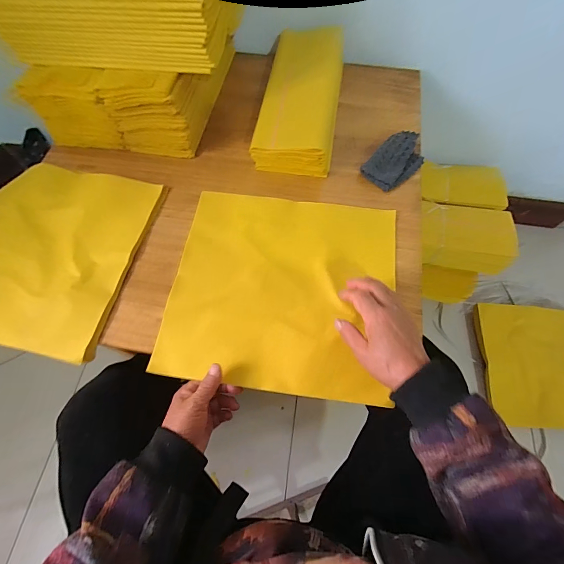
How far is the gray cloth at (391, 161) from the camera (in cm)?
53.2
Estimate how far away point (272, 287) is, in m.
0.443
